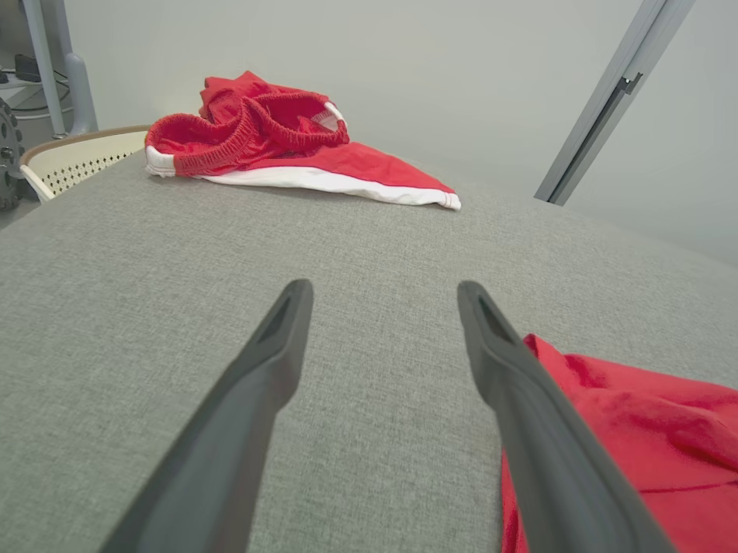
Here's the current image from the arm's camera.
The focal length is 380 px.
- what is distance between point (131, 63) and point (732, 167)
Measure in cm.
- about 116.7 cm
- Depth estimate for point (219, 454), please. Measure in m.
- about 0.063 m
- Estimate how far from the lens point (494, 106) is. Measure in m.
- about 0.647 m
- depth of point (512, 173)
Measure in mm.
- about 712 mm
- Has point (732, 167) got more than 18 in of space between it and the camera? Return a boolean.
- true
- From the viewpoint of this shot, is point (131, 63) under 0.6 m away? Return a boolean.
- false
